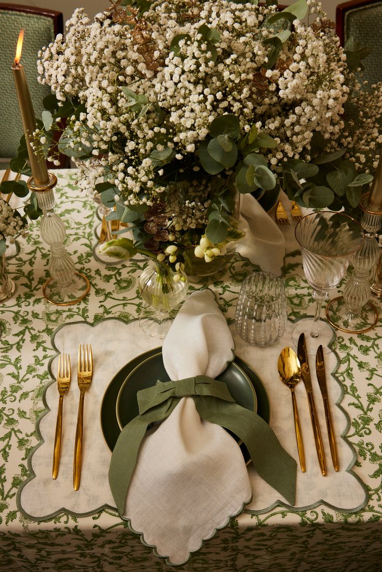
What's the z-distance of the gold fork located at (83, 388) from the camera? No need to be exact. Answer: 115 centimetres.
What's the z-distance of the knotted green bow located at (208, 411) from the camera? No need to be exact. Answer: 107 centimetres.
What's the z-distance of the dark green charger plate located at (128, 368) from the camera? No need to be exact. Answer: 117 centimetres.
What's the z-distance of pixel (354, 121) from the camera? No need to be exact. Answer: 117 centimetres.
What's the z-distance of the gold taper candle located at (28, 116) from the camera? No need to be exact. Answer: 113 centimetres.
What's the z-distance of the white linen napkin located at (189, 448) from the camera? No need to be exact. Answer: 103 centimetres.
